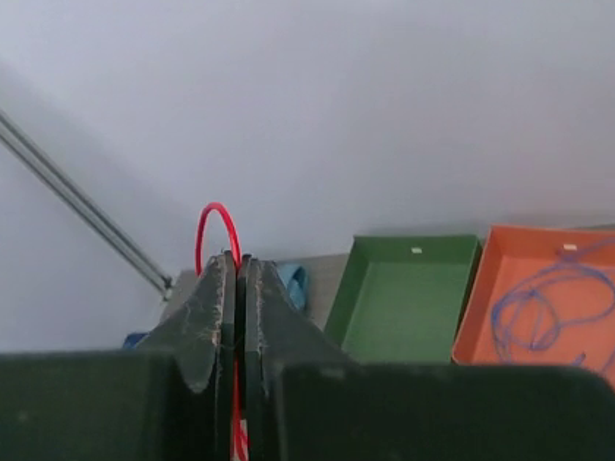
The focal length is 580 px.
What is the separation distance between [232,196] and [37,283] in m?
0.354

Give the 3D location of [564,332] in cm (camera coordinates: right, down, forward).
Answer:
(29.9, 11.9, 70.4)

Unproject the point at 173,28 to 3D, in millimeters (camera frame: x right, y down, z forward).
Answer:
(-161, -243, 667)

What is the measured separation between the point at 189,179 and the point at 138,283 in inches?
12.54

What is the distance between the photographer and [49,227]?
0.939m

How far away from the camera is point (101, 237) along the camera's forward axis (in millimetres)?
1034

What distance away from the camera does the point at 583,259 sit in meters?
0.743

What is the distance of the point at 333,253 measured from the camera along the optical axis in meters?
0.959

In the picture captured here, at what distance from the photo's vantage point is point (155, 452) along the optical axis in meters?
0.038

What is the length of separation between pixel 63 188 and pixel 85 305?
21.0cm

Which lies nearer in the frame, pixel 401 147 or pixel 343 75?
pixel 343 75

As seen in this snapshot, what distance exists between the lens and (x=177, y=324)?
9.4cm

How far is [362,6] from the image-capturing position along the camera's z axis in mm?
594

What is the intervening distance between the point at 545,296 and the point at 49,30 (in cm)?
71.9

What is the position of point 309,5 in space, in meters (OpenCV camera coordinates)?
(0.002, -0.242, 0.607)

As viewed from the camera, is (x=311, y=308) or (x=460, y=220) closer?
(x=460, y=220)

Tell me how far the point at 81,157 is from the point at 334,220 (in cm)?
42.5

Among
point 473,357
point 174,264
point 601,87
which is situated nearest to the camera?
point 601,87

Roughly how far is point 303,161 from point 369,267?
20.8cm

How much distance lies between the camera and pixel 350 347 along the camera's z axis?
0.826 m

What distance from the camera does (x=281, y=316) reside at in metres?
0.099

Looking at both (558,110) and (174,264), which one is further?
(174,264)

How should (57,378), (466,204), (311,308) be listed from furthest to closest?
1. (311,308)
2. (466,204)
3. (57,378)
